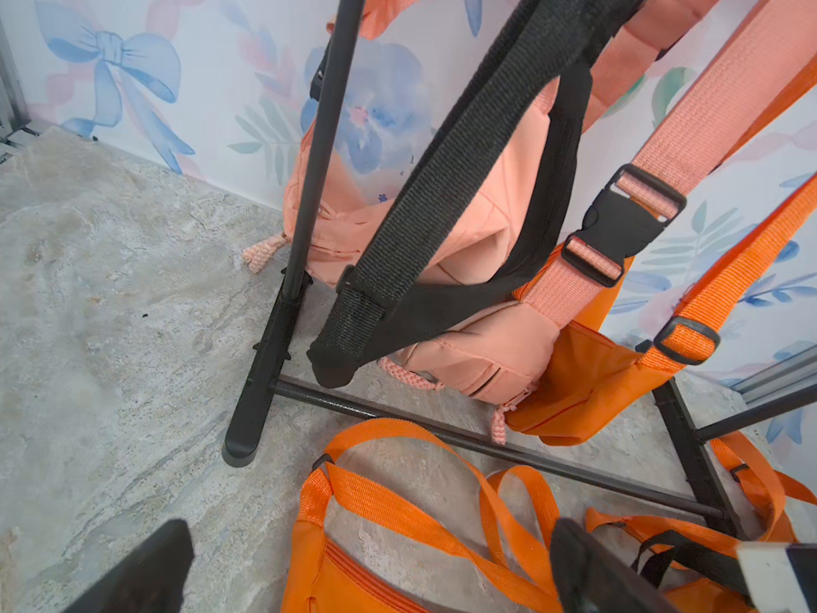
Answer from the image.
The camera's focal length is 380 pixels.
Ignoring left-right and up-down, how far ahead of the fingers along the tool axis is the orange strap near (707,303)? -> about 12.4 centimeters
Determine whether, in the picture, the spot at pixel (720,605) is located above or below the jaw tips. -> below
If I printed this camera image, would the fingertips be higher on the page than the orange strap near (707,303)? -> no
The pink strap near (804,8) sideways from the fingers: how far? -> 19.8 centimeters to the right
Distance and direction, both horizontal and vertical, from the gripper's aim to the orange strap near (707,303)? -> 18.3 centimeters to the right / 0.3 centimeters up
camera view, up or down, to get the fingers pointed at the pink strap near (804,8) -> up
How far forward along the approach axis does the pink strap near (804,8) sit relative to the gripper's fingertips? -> about 15.2 centimeters
